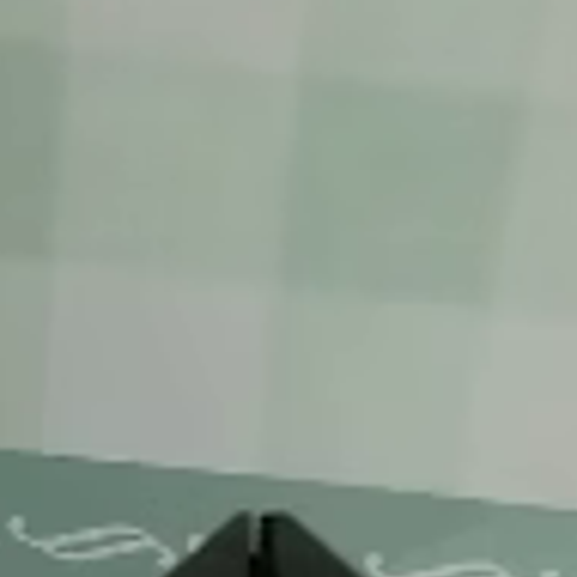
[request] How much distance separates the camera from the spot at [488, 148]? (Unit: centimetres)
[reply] 26.3 cm
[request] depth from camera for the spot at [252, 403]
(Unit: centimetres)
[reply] 28.4 cm
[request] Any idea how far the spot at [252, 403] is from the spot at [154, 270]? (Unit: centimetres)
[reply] 3.5 cm
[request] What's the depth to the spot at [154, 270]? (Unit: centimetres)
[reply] 27.1 cm
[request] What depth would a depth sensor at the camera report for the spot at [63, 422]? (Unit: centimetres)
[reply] 28.4 cm
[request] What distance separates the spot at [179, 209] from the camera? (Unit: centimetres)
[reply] 26.6 cm
